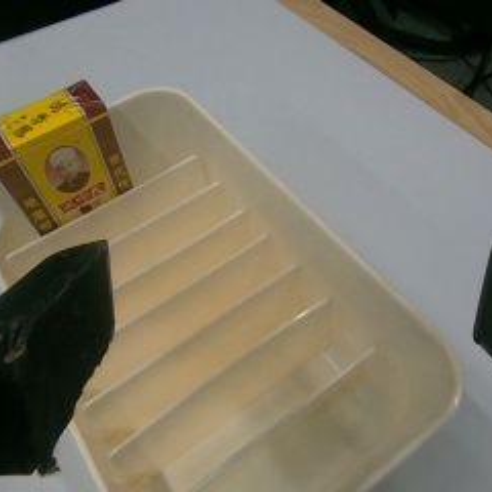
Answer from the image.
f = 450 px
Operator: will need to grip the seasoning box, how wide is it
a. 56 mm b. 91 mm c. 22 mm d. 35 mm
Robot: a
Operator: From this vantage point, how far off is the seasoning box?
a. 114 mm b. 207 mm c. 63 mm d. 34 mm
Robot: b
